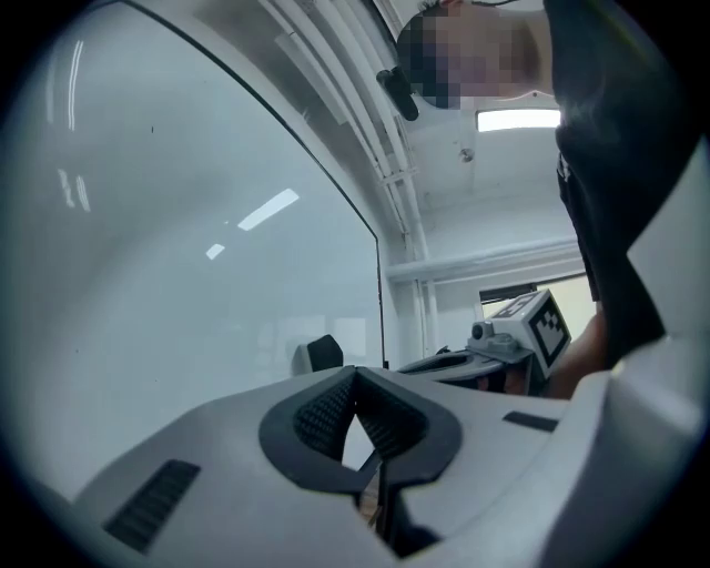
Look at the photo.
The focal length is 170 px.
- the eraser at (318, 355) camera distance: 0.277 m
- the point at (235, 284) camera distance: 0.198 m
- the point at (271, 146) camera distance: 0.270 m
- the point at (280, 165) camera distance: 0.291 m
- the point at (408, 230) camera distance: 2.353 m
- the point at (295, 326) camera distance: 0.284 m
